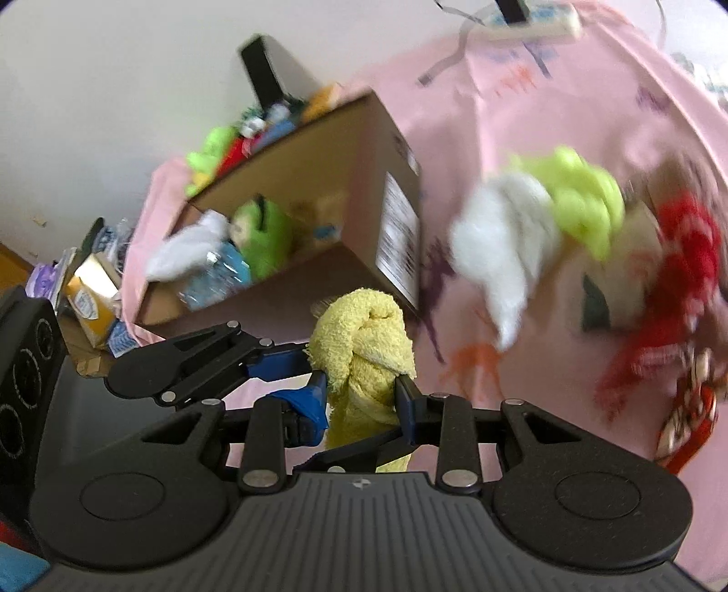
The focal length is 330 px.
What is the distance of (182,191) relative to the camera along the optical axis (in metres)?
0.759

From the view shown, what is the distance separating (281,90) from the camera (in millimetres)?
562

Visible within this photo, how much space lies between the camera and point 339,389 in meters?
0.137

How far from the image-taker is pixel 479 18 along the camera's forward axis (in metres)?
0.433

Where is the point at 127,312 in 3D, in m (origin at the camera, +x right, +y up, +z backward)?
(-0.576, -0.037, -0.682)

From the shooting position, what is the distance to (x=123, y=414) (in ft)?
0.388

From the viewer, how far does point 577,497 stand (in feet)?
0.148

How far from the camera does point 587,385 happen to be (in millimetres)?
174

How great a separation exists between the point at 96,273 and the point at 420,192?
35.45 inches

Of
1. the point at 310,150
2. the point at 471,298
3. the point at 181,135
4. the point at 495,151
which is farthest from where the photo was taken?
the point at 181,135

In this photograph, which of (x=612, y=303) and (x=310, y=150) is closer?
(x=612, y=303)

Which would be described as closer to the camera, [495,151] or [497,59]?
[495,151]

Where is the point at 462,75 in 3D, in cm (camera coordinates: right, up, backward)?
(14.4, 32.3, -40.3)

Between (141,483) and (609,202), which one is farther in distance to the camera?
(609,202)

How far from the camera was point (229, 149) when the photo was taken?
2.283 ft

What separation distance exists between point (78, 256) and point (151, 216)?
1.481ft

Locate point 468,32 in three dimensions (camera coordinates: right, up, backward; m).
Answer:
(0.193, 0.487, -0.462)

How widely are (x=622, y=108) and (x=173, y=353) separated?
444 mm

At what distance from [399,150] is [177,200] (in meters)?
0.689

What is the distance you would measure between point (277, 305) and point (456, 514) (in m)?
0.215

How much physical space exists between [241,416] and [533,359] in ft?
0.618

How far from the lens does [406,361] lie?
140 mm

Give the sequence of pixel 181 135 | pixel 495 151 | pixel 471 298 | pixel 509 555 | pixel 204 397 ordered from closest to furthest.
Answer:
pixel 509 555
pixel 204 397
pixel 471 298
pixel 495 151
pixel 181 135
